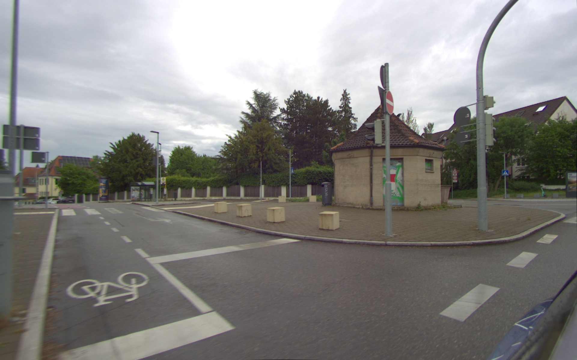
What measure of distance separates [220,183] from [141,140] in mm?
20746

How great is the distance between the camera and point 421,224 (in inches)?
345

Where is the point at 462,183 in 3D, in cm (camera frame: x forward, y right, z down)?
(4570, 2728, 103)

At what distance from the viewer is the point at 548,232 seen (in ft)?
27.2

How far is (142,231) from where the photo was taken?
29.1ft

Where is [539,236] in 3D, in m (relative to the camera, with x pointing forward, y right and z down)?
(7.85, 6.71, 1.52)

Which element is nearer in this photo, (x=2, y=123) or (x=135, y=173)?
(x=2, y=123)

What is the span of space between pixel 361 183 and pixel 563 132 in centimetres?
4119

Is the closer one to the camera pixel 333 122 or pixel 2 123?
pixel 2 123

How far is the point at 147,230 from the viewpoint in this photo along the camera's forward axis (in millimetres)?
8837

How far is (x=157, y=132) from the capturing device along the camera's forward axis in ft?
69.3

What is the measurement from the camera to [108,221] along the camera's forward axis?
11.2m

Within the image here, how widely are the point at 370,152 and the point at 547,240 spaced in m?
6.52

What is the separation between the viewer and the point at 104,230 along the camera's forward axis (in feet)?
29.2

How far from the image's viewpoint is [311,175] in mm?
32579

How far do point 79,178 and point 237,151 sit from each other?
4615 centimetres

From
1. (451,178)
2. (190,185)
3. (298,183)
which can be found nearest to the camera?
(298,183)

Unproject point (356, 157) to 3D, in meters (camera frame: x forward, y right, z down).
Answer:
(13.24, 3.18, -0.79)

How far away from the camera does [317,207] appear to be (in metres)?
13.0

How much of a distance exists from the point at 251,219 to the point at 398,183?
6395 mm

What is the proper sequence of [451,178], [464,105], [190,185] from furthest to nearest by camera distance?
1. [451,178]
2. [190,185]
3. [464,105]

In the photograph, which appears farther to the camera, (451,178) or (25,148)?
(451,178)

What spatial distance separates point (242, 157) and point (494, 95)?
85.5 feet
